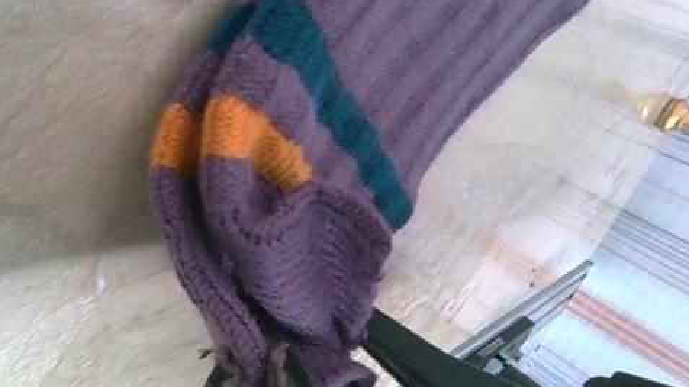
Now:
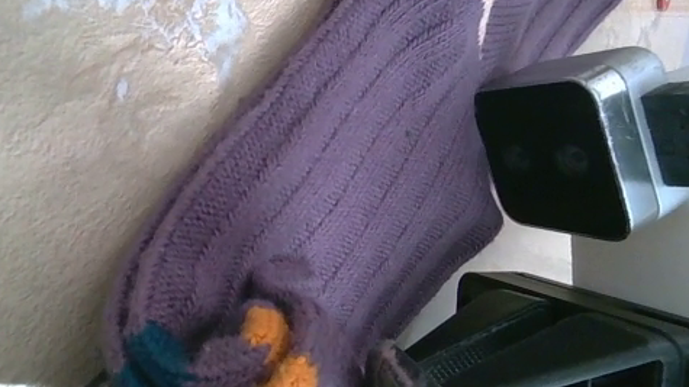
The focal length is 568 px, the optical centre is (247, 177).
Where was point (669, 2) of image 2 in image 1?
out of view
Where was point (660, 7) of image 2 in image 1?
out of view
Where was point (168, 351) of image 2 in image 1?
on the gripper
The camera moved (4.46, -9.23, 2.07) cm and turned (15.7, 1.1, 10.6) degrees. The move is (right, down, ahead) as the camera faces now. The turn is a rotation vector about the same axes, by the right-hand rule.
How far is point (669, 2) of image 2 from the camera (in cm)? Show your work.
Same point in image 1: out of view, so can't triangulate
Estimated depth: about 40.3 cm
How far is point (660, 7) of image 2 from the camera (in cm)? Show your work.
Same point in image 1: out of view, so can't triangulate
Estimated depth: about 38.3 cm
